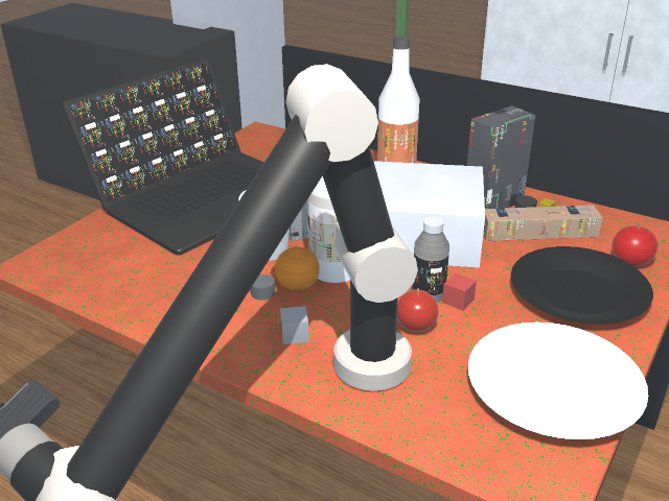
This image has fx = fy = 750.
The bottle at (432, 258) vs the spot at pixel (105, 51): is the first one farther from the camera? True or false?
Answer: false
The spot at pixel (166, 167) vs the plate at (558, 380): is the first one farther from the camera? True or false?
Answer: true
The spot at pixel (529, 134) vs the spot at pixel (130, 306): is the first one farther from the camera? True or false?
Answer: true
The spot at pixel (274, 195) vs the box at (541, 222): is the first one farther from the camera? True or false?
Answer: false
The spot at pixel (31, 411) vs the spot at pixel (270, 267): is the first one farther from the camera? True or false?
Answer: false
